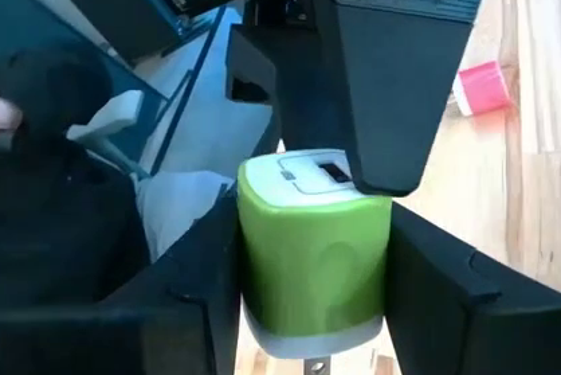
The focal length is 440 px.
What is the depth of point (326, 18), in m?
0.088
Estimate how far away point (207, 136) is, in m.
2.115
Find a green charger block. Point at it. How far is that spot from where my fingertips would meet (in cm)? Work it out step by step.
Where the fingertips would meet: pixel (316, 215), depth: about 10.9 cm
Green charger block: pixel (313, 225), depth: about 7.8 cm
Forward = object depth - fingertip depth = 7.8 - 10.9 = -3.1 cm
Right of the fingertips: about -0.4 cm
Down from the fingertips: about -0.3 cm
Total distance = sqrt(forward^2 + right^2 + down^2) = sqrt((-3.1)^2 + (-0.4)^2 + (-0.3)^2) = 3.1 cm
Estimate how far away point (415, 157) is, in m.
0.083
